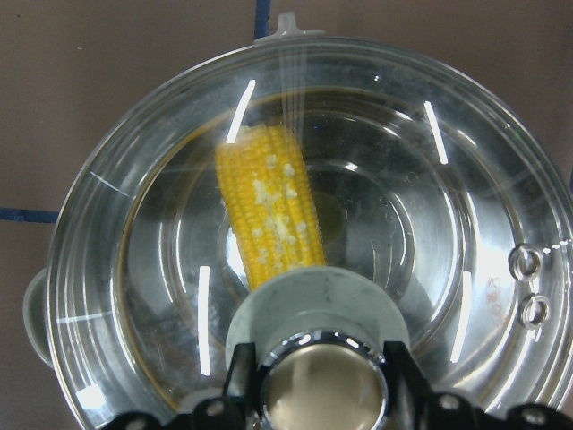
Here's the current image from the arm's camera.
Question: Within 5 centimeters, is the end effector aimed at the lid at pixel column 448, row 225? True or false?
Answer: false

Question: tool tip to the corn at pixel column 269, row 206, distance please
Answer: Estimated at 9.7 centimeters.

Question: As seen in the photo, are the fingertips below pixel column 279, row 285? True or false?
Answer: True.

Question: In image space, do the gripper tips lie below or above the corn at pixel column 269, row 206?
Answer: The gripper tips appear below the corn at pixel column 269, row 206 in the picture.

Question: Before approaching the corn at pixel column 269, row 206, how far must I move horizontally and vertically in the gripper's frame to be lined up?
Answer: You'd move 2.3 centimeters left and 5.7 centimeters up.

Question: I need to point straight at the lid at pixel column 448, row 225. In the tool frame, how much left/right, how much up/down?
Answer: Go 8.6 centimeters right and 4.3 centimeters up.

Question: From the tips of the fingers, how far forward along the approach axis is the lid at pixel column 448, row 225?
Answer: About 9.9 centimeters.

